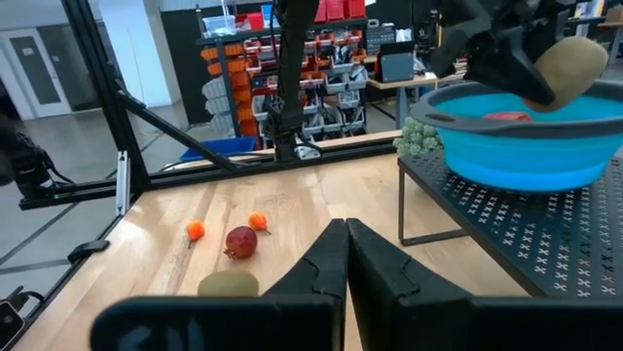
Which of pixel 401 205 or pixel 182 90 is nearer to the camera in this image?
pixel 401 205

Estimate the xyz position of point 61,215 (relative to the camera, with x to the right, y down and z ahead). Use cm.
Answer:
(-213.7, 32.4, 263.1)

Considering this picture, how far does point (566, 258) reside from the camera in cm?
21.4

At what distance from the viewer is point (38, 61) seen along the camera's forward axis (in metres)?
4.698

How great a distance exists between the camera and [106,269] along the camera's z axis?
0.490 m

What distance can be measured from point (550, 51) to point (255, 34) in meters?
2.380

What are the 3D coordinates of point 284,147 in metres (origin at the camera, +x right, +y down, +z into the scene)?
(-0.070, -0.074, 0.777)

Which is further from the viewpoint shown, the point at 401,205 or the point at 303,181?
the point at 303,181

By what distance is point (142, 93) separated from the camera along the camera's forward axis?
5009 mm

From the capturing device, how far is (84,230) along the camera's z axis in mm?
2391

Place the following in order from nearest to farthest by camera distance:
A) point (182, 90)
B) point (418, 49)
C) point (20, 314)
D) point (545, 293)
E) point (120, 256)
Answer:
point (545, 293), point (20, 314), point (120, 256), point (418, 49), point (182, 90)

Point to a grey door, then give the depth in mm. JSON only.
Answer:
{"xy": [35, 67], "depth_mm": 4721}

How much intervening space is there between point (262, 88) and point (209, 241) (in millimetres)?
2112

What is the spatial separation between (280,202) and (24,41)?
20.040 ft

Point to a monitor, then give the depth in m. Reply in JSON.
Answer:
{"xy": [398, 66], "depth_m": 2.275}

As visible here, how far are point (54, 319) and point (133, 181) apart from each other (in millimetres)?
390

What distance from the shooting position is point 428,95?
1.182 feet

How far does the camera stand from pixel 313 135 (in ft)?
7.997

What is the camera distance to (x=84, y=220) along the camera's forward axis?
253.3cm
